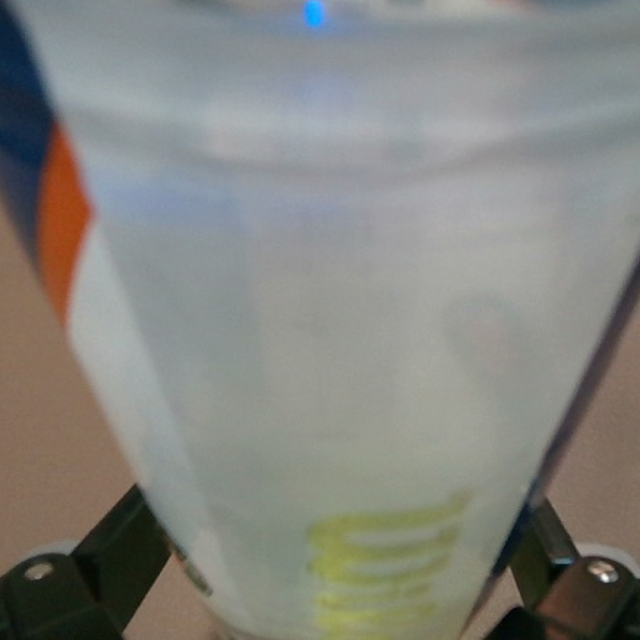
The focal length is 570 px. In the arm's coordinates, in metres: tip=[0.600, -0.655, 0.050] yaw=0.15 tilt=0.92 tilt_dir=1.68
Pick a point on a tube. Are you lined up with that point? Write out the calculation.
Tube: at (385, 303)
Spot straight below the gripper: (339, 509)
Offset right in the picture ≈ 0.012 m
Offset up in the picture ≈ 0.025 m
Picture right, in the arm's axes = (cos(yaw), sin(yaw)) = (cos(0.15), sin(0.15)) = (0.989, 0.149)
Picture up, in the arm's axes = (-sin(yaw), cos(yaw)) = (-0.149, 0.989)
Move = offset right × picture right + offset up × picture up = 0.012 × (0.989, 0.149) + 0.025 × (-0.149, 0.989) = (0.008, 0.027) m
Target = tip + move = (0.600, -0.655) + (0.008, 0.027) = (0.608, -0.628) m
Distance to move = √(0.008² + 0.027²) = 0.028 m
Lined up (within 0.02 m)? 0.028 ≥ 0.02, so no
